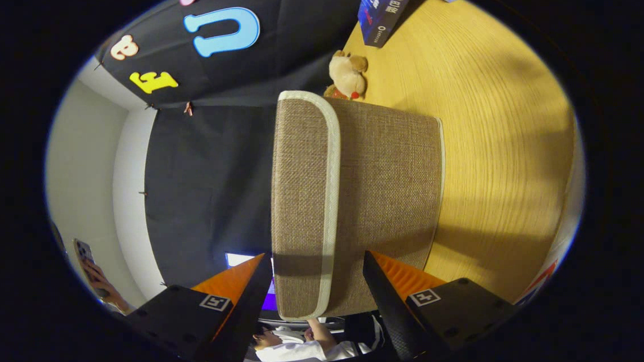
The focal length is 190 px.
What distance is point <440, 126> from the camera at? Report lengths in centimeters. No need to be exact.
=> Point <440, 126> sits 17 cm from the camera.
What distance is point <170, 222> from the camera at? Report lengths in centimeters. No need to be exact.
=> Point <170, 222> sits 97 cm from the camera.
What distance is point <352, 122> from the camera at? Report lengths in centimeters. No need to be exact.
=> Point <352, 122> sits 14 cm from the camera.
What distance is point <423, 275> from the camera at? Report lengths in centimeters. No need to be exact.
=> Point <423, 275> sits 9 cm from the camera.
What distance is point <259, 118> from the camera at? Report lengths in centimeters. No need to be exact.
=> Point <259, 118> sits 109 cm from the camera.
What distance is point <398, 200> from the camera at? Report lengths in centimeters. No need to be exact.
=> Point <398, 200> sits 16 cm from the camera.
